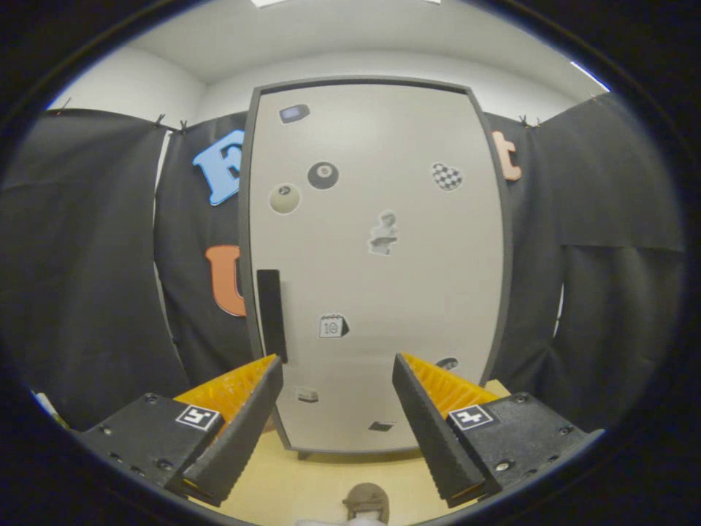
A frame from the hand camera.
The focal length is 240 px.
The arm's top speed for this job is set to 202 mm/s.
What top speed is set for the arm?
202 mm/s

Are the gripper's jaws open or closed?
The gripper is open.

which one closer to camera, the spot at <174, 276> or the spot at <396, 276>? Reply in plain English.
The spot at <396, 276> is in front.

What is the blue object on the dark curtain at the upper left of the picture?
It is a large blue letter that looks like an F or E.

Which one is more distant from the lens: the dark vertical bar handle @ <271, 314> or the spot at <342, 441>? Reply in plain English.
The farther one is the spot at <342, 441>.

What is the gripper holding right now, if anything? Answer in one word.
Nothing

